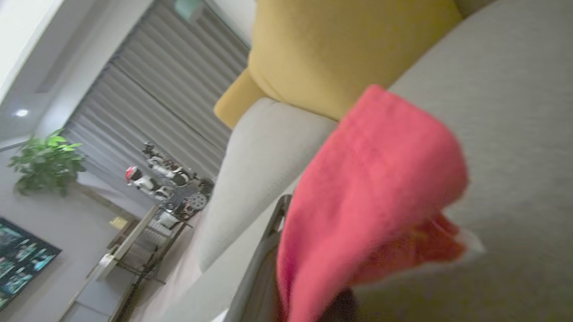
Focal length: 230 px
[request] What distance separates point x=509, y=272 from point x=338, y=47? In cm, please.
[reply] 44.2cm
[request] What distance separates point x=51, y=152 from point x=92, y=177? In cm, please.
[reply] 85.7cm
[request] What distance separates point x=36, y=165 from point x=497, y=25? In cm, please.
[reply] 380.1cm
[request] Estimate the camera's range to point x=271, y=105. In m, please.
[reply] 1.651m
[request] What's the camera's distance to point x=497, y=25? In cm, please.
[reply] 29.5cm
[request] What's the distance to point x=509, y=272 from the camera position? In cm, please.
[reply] 11.2cm
